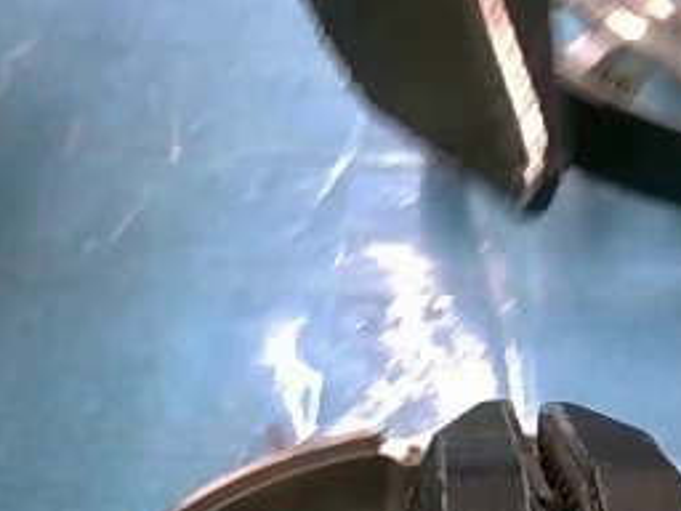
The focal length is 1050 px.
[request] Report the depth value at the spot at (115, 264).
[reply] 19.7 centimeters
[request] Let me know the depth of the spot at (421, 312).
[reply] 18.7 centimeters
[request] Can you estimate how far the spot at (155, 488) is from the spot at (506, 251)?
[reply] 8.1 centimeters
